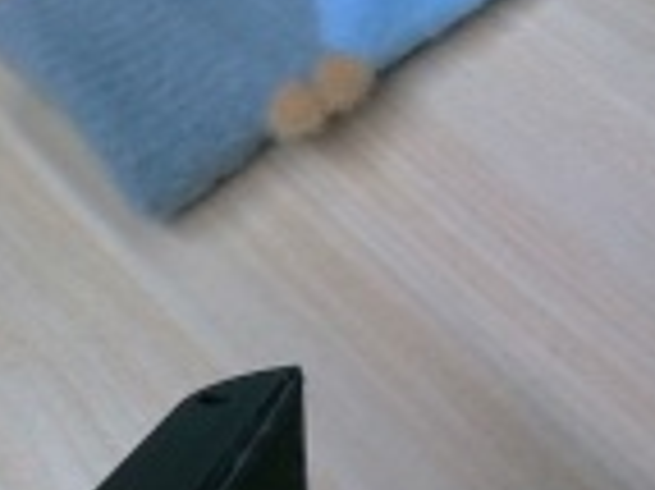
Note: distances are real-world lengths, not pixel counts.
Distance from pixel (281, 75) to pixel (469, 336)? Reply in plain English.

roughly 56 mm

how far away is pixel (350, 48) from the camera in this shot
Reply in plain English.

The depth is 178 mm.

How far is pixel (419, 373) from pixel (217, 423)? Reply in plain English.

Around 77 mm, point to point.

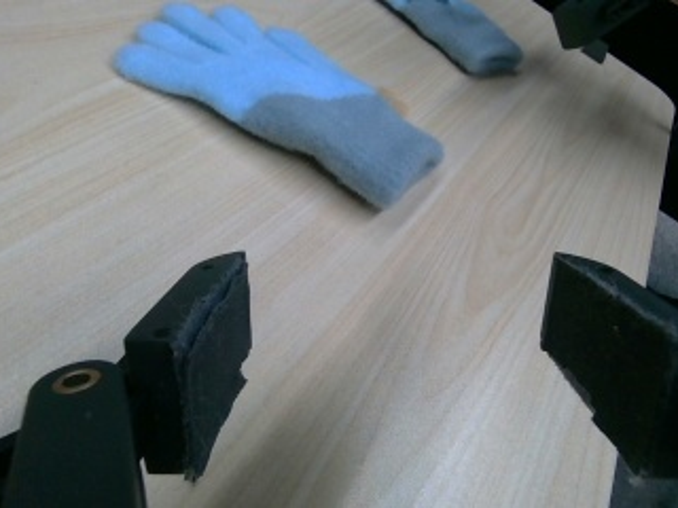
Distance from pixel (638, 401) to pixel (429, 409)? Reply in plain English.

roughly 75 mm

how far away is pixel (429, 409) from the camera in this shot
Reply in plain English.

The depth is 139 mm.

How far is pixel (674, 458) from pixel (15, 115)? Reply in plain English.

Around 194 mm, point to point.

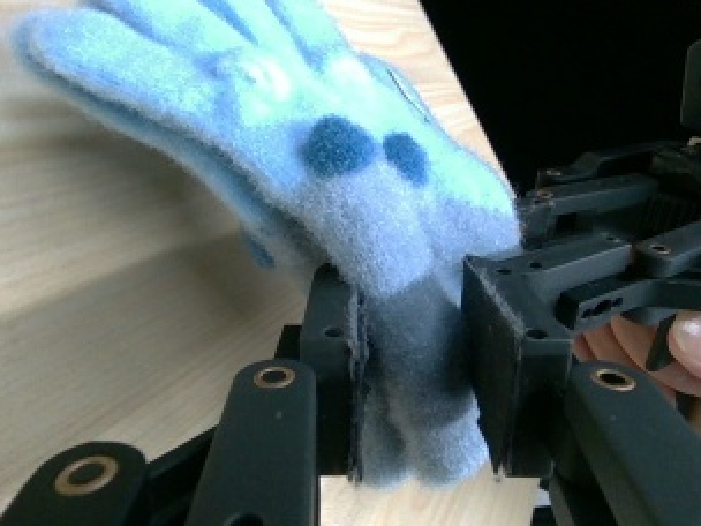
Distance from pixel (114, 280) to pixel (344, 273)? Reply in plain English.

roughly 64 mm

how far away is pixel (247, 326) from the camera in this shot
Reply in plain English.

The depth is 148 mm.

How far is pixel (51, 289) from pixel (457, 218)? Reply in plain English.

Around 88 mm, point to point.

